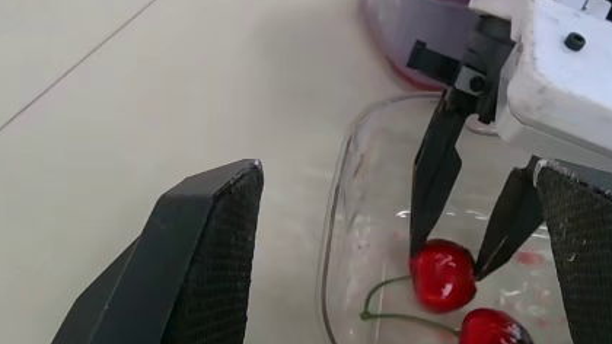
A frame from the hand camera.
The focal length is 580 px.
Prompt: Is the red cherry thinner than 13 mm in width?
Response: nope

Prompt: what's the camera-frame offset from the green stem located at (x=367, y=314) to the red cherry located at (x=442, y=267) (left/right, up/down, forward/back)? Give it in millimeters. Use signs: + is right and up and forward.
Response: 32, 22, -5

